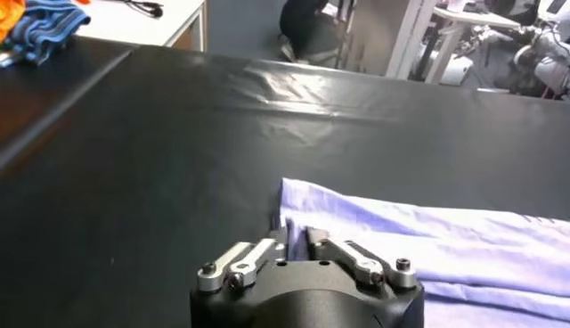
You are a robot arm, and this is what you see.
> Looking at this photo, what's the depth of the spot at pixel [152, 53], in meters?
0.536 meters
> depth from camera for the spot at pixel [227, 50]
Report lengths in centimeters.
278.8 centimeters
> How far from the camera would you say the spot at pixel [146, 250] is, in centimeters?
24.8 centimeters
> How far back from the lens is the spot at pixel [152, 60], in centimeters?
51.8 centimeters
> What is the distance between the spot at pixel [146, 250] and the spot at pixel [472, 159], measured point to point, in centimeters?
43.0 centimeters
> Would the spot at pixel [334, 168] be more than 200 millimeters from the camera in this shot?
Yes
